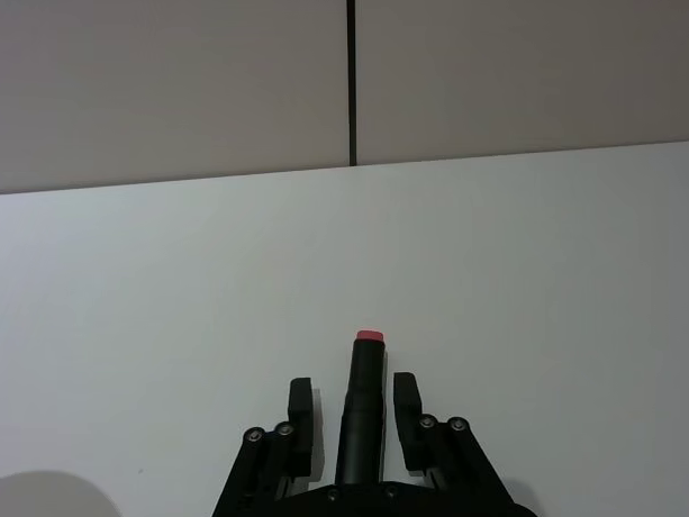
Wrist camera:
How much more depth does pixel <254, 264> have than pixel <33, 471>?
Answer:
2.4 in
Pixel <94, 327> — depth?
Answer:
8.4 in
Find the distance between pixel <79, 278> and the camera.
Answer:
9.2 in
